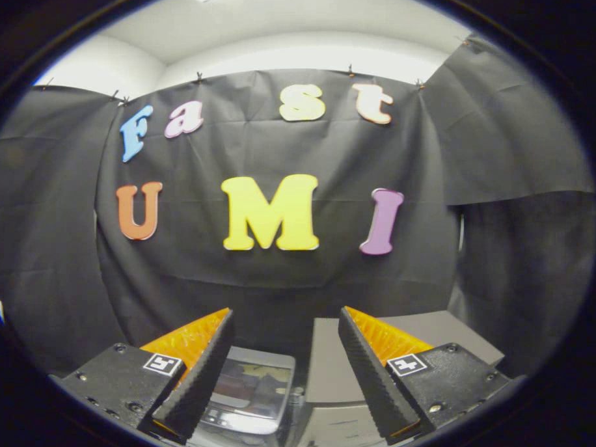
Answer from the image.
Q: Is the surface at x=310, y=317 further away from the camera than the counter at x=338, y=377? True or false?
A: True
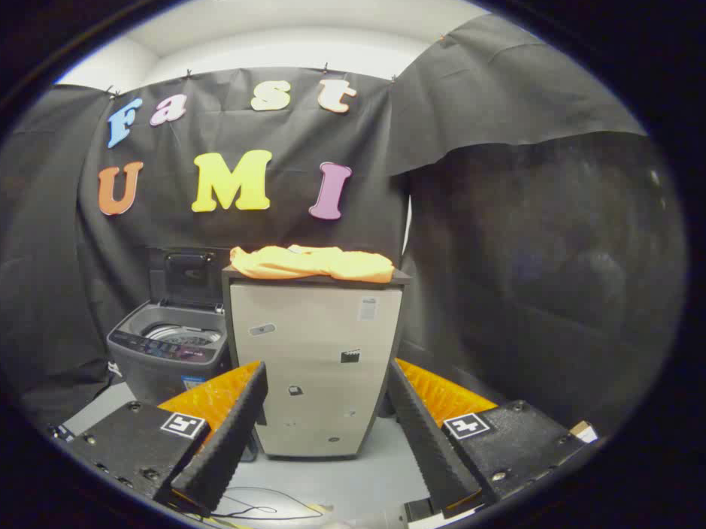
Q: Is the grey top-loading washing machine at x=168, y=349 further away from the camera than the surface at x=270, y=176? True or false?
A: False
